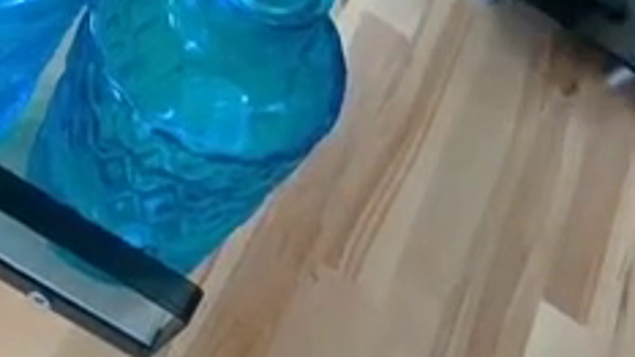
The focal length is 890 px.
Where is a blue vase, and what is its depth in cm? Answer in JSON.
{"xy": [203, 80], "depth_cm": 18.5}
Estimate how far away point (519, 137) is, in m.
0.541
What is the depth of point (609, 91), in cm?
58.3
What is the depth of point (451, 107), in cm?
53.2
